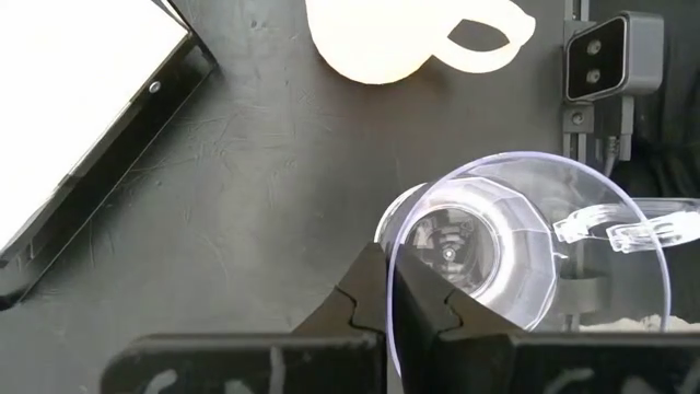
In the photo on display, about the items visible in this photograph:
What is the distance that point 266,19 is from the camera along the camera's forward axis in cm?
23.3

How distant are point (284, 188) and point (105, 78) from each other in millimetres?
115

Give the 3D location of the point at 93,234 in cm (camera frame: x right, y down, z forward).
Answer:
(-16.9, 2.2, 22.9)

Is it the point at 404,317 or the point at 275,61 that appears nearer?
the point at 404,317

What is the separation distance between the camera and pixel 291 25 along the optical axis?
9.23 inches

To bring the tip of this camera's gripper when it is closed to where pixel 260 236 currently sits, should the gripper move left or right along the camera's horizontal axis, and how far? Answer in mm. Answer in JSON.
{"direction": "left", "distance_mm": 72}

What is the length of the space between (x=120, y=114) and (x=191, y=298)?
123mm

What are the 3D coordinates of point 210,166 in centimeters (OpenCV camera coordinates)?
(-9.4, -2.2, 23.4)

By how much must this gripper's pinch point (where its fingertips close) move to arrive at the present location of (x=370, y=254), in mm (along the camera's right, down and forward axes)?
(-5, -5, -14)

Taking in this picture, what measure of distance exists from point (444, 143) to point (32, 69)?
0.240 meters

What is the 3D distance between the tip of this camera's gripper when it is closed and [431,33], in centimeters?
11.4

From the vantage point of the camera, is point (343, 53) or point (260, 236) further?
point (260, 236)

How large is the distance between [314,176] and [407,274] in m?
0.166

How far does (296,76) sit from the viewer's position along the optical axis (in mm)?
236

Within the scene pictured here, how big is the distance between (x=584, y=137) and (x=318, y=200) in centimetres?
19.3

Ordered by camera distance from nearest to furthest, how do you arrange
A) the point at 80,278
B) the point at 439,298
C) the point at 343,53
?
1. the point at 439,298
2. the point at 343,53
3. the point at 80,278

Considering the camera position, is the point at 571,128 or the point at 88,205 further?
the point at 571,128

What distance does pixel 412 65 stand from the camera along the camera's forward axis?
202 mm

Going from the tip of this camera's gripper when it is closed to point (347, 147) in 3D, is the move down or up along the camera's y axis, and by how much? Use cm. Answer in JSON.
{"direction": "up", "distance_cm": 5.5}

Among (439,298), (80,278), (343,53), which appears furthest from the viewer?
(80,278)

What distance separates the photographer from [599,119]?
234mm

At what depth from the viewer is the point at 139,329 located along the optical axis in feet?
0.772

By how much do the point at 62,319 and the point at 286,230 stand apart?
0.157m

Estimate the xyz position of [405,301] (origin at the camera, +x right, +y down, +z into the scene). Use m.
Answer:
(0.012, 0.022, 0.078)

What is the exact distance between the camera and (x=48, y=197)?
18.8 centimetres

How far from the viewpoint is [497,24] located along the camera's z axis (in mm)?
164

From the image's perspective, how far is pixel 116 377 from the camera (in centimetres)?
3.6
